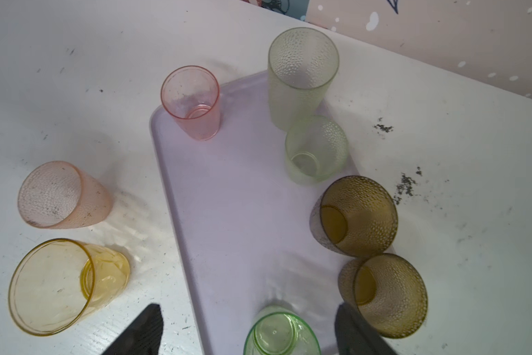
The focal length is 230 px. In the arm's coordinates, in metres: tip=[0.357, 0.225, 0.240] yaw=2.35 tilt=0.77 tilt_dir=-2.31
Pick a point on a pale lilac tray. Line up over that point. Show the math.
Pale lilac tray: at (253, 257)
Going straight down, the gripper lands at: (255, 276)
Error right in the picture ~ -0.002 m
Error up in the picture ~ 0.021 m
Picture right, in the arm's axes = (cos(yaw), sin(yaw)) = (cos(2.35), sin(2.35)) = (-0.703, 0.711)
Picture up, in the arm's axes = (-sin(yaw), cos(yaw)) = (-0.711, -0.703)
Move = error right * picture right + error up * picture up = -0.002 * (-0.703, 0.711) + 0.021 * (-0.711, -0.703) = (-0.014, -0.016) m
Target = tip + move = (0.357, 0.225) + (-0.014, -0.016) = (0.343, 0.209) m
Distance to move = sqrt((-0.014)**2 + (-0.016)**2) = 0.021 m
Lined up to begin with (within 0.02 m)? 0.021 >= 0.02, so no
